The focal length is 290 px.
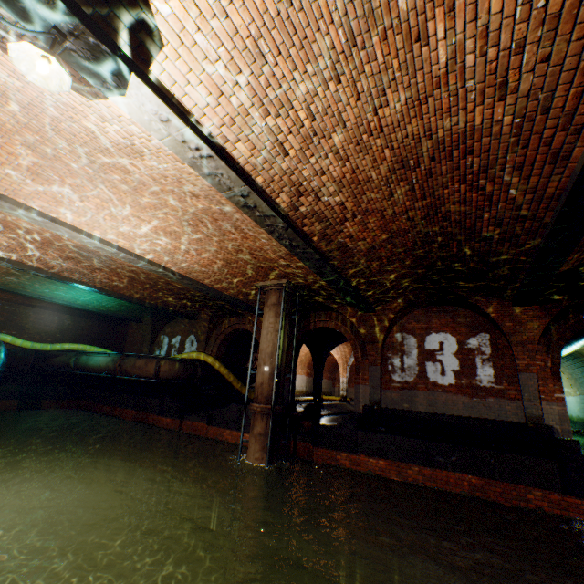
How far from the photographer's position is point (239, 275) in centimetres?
1020

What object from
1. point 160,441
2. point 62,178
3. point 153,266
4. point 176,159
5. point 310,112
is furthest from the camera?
point 160,441

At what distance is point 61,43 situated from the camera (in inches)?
113

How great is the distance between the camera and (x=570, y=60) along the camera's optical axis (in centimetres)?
291

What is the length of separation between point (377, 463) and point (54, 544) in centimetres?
1246

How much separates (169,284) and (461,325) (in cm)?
1170

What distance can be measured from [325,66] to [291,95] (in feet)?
1.70

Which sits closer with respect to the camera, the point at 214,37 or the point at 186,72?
the point at 214,37

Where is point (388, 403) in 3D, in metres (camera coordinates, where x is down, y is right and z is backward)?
(4.43, 3.82, -11.58)

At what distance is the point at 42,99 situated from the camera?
4066mm

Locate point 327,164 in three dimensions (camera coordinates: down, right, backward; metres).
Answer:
(-2.08, 0.57, -4.77)

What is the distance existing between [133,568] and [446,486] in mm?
10531

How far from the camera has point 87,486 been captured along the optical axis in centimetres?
1474

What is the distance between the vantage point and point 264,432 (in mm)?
9273

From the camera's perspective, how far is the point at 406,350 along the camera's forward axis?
11844 mm

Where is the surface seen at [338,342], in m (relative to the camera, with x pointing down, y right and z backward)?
(3.39, 3.08, -19.55)

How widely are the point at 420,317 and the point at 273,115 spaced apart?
10.3 metres

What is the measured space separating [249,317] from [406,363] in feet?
25.0

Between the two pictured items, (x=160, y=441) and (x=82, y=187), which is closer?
(x=82, y=187)

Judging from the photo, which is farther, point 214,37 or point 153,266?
point 153,266

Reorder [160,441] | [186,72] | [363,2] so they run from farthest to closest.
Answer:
1. [160,441]
2. [186,72]
3. [363,2]

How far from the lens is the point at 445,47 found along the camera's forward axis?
3078mm

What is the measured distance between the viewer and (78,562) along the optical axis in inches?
398
